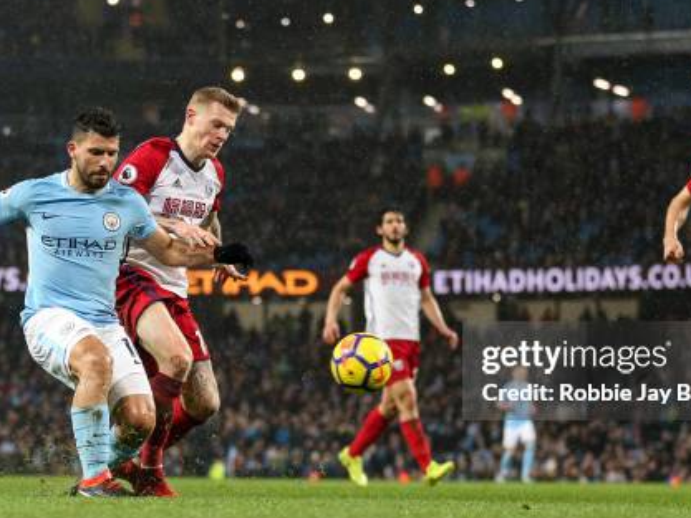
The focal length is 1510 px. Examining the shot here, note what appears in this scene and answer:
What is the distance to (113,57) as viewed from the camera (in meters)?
39.0

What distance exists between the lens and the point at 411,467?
1125 inches

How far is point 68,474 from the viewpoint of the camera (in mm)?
26526

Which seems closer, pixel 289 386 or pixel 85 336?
pixel 85 336

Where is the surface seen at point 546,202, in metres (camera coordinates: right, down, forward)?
(4.55, -1.28, 34.18)

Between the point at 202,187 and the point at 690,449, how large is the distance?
20056 millimetres

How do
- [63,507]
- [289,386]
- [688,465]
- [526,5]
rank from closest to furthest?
[63,507]
[688,465]
[289,386]
[526,5]

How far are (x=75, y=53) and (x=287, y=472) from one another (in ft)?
50.1

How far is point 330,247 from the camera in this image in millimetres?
34667

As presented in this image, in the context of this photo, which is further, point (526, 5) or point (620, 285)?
point (526, 5)

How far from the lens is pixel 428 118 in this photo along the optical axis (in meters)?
38.7

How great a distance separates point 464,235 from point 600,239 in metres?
3.13

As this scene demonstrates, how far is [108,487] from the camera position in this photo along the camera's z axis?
309 inches

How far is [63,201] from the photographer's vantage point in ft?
26.0

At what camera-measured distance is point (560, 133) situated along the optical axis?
118 feet

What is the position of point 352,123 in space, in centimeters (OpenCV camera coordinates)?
(17, -355, 3944)

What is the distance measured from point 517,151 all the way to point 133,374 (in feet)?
94.7

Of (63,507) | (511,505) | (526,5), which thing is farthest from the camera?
(526,5)

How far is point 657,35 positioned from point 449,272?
994cm

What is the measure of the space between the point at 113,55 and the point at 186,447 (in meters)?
12.9

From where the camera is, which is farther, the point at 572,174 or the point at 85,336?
the point at 572,174

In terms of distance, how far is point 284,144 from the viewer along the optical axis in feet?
125

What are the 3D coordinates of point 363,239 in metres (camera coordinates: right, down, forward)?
(0.42, -0.46, 34.59)
